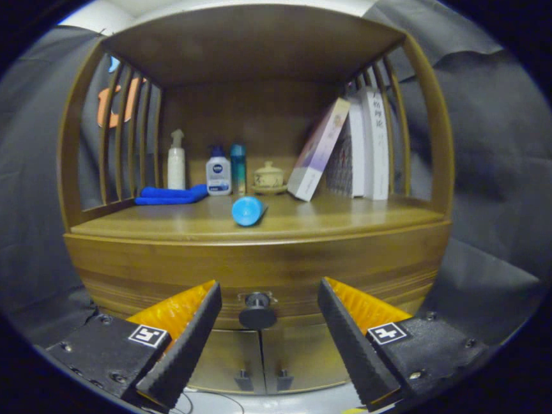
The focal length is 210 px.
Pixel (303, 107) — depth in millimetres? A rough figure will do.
approx. 547 mm
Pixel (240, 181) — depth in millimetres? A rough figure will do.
approx. 543 mm
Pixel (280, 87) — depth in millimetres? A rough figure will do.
approx. 527 mm
